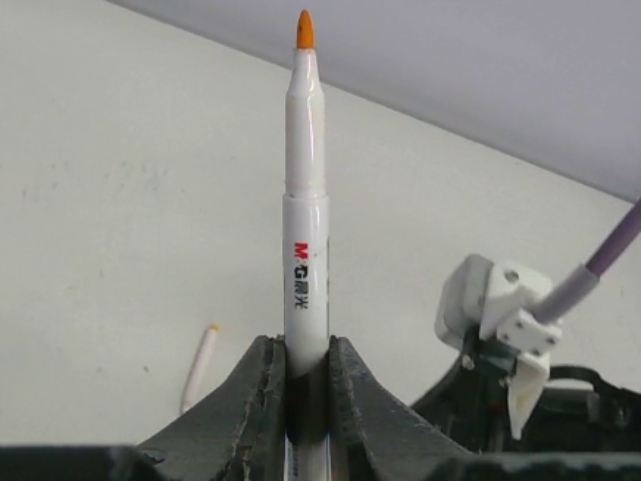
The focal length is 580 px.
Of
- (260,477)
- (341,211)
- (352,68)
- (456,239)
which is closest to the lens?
(260,477)

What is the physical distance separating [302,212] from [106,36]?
59.8cm

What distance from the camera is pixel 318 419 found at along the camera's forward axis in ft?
0.429

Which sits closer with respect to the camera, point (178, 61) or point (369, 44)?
point (178, 61)

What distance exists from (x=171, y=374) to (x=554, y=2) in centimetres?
61.7

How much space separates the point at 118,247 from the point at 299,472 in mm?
406

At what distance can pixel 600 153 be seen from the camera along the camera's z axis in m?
0.920

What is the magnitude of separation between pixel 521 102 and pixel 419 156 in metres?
0.184

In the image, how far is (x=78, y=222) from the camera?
1.617 feet

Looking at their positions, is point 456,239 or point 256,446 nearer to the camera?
point 256,446

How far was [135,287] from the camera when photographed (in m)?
0.484

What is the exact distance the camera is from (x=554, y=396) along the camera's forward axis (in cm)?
29.0

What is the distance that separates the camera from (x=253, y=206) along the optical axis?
1.948 feet

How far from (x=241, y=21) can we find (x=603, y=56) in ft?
1.548

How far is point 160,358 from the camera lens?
0.459m

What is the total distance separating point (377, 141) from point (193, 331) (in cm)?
37.7

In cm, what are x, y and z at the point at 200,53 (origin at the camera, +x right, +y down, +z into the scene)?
(-14.1, -21.8, 68.6)

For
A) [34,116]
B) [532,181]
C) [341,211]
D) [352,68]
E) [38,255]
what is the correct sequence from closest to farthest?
[38,255], [34,116], [341,211], [352,68], [532,181]

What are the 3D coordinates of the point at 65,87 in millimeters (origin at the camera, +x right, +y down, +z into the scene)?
(-250, -149, 568)

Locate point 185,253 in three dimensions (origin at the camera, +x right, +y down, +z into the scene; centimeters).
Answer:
(-12.3, 1.3, 52.6)

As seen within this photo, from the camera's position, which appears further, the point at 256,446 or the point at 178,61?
the point at 178,61

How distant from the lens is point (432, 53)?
762mm

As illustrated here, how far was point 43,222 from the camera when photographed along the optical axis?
1.568 feet
